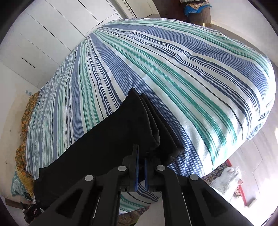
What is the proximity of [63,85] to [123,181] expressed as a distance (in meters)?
0.698

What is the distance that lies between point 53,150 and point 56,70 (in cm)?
133.9

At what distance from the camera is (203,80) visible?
0.162 m

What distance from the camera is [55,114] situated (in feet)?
1.428

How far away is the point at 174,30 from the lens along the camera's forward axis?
0.263 metres

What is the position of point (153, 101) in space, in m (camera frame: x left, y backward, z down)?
(-0.024, -0.198, -0.033)

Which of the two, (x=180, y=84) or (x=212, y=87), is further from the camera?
(x=180, y=84)

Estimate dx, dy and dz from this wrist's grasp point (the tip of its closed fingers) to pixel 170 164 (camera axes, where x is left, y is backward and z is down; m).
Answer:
(-0.041, -0.007, 0.027)

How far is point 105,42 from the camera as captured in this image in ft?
1.537

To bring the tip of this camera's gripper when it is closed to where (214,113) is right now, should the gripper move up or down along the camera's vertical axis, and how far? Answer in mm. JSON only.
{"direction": "up", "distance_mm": 45}

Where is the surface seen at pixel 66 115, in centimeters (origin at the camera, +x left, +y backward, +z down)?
(29.4, -35.4, -1.5)

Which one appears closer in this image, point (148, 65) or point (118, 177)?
point (118, 177)

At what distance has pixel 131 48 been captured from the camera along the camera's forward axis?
31.6 centimetres

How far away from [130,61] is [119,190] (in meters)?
0.315

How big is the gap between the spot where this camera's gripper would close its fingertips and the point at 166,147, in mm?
36

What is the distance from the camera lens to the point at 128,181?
7.1 centimetres

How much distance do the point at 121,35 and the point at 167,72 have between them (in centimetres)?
41.5

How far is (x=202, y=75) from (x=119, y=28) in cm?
66.7

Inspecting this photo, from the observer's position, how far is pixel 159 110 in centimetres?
18.4

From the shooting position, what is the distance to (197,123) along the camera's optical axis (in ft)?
0.469

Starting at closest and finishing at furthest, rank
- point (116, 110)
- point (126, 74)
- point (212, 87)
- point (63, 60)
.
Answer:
point (212, 87) → point (116, 110) → point (126, 74) → point (63, 60)

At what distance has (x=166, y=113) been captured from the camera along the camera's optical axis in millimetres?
174

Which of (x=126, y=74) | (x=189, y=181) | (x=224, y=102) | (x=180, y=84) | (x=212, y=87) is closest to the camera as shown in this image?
(x=189, y=181)

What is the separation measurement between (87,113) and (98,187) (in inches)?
10.17

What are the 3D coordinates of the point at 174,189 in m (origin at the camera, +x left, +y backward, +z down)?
(-0.022, -0.056, 0.045)

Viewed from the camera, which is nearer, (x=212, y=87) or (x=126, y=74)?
(x=212, y=87)

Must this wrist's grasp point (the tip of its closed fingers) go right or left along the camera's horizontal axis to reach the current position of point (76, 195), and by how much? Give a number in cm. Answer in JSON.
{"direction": "left", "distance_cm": 4.6}
